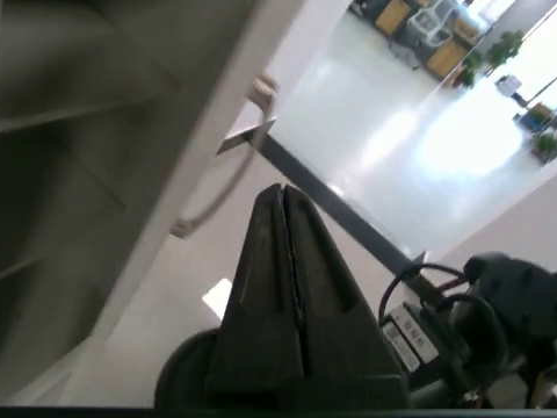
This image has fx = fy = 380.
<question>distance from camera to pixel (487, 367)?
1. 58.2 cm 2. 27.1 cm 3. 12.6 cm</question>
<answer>2</answer>
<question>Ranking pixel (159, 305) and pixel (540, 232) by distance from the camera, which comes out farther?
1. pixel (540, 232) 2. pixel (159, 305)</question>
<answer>1</answer>
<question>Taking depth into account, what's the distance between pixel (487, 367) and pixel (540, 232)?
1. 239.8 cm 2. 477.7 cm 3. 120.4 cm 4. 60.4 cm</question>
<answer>3</answer>
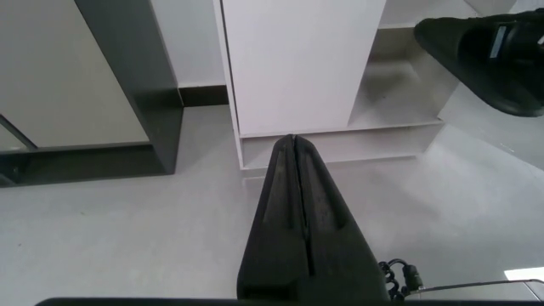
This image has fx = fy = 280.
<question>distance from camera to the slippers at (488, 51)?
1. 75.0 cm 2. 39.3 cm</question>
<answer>2</answer>
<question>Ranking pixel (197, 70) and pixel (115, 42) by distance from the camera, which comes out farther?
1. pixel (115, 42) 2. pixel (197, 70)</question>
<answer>2</answer>
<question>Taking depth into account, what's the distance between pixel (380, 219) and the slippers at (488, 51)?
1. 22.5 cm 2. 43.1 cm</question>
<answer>2</answer>
